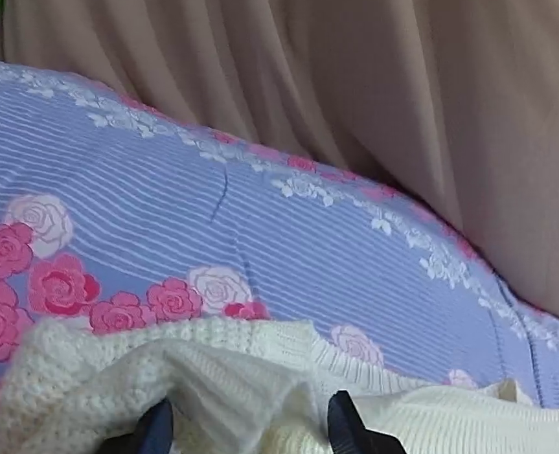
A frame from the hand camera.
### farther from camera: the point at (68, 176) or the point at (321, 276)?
the point at (321, 276)

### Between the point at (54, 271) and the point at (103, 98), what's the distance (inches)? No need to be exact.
7 inches

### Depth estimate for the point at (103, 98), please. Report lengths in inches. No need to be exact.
11 inches

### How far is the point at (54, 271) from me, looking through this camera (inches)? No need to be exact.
6 inches

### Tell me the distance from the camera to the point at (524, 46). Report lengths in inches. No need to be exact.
12 inches

